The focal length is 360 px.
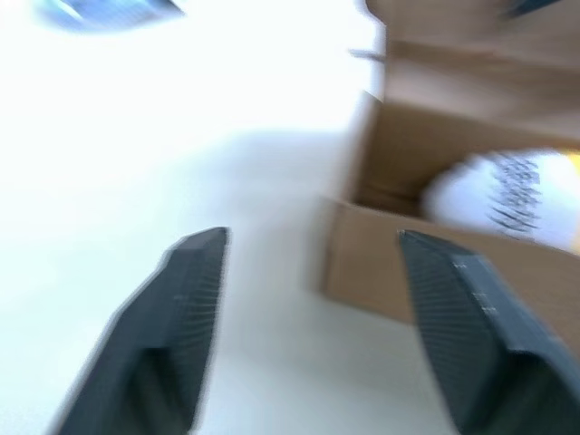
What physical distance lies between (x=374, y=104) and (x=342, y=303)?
0.107 metres

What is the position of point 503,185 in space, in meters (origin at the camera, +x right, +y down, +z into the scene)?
(0.107, -0.016, 0.175)

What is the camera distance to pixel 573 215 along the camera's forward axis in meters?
0.163

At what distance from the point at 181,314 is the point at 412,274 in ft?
0.200

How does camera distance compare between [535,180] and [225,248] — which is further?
[535,180]

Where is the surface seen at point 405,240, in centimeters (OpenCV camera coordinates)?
(3.4, 0.6, 10.2)

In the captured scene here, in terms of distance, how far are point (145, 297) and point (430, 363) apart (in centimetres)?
6.4

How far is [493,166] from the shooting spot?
0.603 feet

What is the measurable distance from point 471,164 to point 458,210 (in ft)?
0.116

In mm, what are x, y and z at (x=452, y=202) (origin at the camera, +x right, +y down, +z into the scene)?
(83, -8, 179)

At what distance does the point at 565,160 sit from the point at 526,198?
1.35 inches

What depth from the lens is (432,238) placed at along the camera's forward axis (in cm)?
9.4

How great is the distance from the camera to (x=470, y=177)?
0.185 m

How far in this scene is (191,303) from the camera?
0.067m

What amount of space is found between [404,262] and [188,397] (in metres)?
0.066

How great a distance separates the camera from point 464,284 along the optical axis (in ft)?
0.221

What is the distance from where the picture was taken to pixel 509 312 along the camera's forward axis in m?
0.061

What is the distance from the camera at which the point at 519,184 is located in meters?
0.173

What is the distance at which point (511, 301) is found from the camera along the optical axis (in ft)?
0.207
